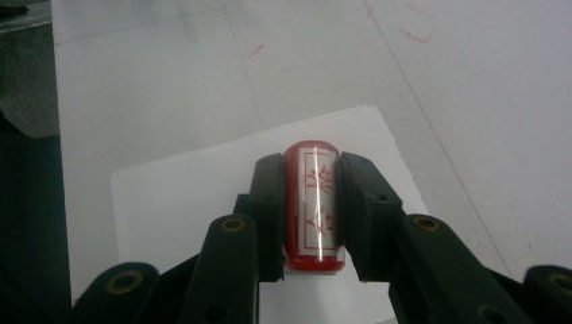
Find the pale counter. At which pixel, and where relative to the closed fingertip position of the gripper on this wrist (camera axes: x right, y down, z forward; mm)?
(472, 81), offset (106, -55, 65)

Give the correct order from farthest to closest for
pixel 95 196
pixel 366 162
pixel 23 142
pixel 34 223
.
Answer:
pixel 23 142
pixel 34 223
pixel 95 196
pixel 366 162

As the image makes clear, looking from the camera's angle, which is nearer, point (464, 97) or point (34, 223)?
point (464, 97)

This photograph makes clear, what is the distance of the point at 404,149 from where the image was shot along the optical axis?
16.1 cm

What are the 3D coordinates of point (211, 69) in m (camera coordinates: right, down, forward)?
(-0.044, -0.055, 0.175)

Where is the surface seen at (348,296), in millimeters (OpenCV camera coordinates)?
(29, 62, 134)

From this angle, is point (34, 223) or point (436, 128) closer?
point (436, 128)

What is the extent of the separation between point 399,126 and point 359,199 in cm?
10.3

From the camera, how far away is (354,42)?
18.5 centimetres

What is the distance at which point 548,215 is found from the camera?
0.496ft

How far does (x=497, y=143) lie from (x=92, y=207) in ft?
0.72

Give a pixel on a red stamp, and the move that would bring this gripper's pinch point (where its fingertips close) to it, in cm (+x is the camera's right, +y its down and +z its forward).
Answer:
[310, 205], offset (-0.1, 0.7, -2.5)

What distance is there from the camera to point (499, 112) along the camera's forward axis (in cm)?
17.1

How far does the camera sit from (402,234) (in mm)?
69

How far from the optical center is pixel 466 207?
151 mm

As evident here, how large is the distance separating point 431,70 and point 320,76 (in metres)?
0.07

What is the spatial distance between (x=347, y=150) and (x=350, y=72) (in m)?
0.05

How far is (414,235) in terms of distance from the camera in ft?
0.22

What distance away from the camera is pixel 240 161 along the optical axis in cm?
15.5
